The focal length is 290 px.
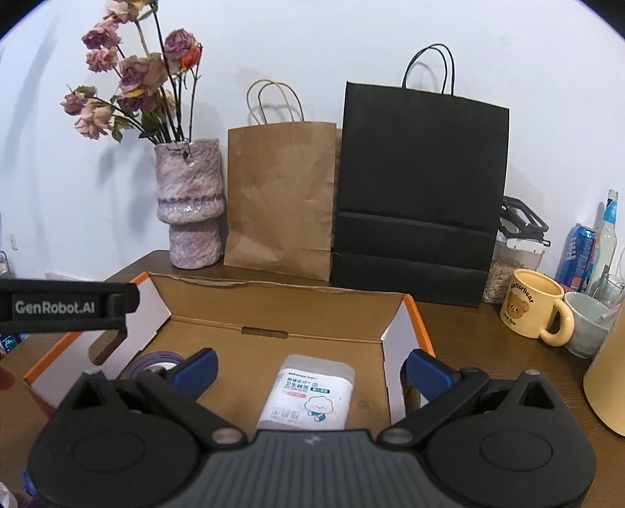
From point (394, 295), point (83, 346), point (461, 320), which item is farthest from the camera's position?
point (461, 320)

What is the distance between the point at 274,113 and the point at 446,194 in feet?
1.147

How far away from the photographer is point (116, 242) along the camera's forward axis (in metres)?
0.697

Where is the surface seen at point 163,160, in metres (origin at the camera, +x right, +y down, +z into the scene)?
(-0.266, -0.216, 0.431)

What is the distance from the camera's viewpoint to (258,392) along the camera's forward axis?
275 mm

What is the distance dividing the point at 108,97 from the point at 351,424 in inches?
35.16

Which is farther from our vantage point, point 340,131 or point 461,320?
point 340,131

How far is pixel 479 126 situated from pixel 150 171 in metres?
0.692

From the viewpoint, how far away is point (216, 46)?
0.433 metres

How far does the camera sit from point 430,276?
441 millimetres

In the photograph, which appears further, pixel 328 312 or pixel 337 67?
pixel 337 67

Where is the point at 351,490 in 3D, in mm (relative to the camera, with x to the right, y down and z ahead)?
(6, 36, 41)

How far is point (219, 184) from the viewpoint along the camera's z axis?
20.10 inches

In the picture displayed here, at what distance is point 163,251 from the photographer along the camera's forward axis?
24.78 inches

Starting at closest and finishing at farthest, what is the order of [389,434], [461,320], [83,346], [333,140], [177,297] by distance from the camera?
[389,434]
[83,346]
[177,297]
[461,320]
[333,140]

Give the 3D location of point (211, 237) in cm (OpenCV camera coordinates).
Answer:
(-20.2, -8.9, 54.0)

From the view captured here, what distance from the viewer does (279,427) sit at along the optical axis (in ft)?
0.628

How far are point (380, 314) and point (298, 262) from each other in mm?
218

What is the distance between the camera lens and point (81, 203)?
0.667m

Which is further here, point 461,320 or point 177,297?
point 461,320

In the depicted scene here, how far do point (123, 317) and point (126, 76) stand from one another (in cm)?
42.5

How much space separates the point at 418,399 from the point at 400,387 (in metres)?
0.058

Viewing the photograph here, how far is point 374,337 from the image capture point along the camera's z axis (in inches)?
13.78
